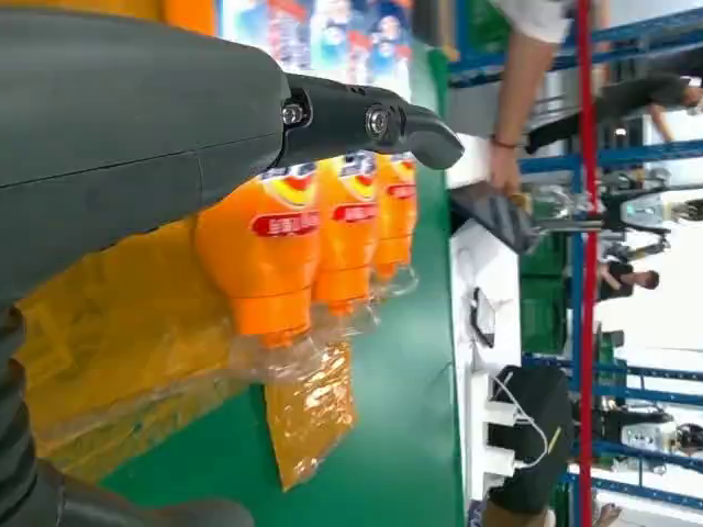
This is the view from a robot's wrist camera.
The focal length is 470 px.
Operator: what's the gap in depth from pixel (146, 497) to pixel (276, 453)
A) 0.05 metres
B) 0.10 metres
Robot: B)
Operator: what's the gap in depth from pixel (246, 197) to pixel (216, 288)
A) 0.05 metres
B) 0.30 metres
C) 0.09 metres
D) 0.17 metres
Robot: A)
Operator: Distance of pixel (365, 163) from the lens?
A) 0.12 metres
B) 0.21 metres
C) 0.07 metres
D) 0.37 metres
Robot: D)
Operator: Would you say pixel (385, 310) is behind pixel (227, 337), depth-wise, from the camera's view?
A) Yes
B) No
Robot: A)
